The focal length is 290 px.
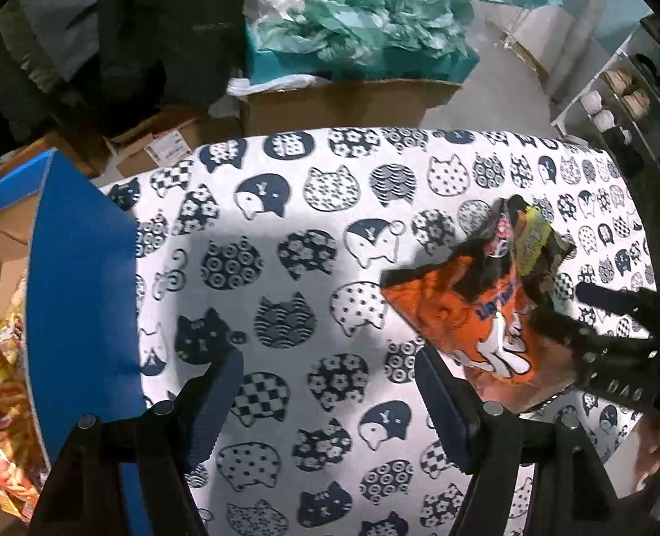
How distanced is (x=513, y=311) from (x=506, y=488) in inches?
4.95

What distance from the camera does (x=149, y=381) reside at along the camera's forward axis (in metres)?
0.16

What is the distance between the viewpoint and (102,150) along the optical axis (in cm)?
54.9

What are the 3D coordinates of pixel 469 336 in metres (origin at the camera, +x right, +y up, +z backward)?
(0.079, -0.039, -0.149)

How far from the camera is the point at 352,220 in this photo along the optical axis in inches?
8.19

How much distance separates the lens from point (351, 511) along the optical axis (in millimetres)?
150

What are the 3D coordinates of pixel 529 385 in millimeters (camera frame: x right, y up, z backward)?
(118, -69, -132)

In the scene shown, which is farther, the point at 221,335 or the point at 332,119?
the point at 332,119

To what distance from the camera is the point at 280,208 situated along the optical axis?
197 mm

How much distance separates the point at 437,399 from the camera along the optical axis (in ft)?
0.28

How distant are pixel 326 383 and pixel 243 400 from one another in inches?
2.12

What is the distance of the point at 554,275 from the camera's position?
0.19m

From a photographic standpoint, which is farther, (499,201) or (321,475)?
(499,201)

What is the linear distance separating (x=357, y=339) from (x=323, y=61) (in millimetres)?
299

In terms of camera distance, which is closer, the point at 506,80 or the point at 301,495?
the point at 301,495

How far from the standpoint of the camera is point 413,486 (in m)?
0.17

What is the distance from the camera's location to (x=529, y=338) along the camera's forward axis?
5.35 inches

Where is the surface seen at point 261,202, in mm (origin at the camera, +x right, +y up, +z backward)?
(-48, 46, -195)

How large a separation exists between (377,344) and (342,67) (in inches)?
12.42

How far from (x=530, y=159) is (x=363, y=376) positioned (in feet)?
0.91

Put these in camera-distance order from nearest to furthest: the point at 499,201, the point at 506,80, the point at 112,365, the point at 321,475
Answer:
the point at 112,365 → the point at 321,475 → the point at 499,201 → the point at 506,80

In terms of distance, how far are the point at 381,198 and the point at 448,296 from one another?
3.71 inches

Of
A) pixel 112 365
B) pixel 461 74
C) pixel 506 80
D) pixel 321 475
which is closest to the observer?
pixel 112 365
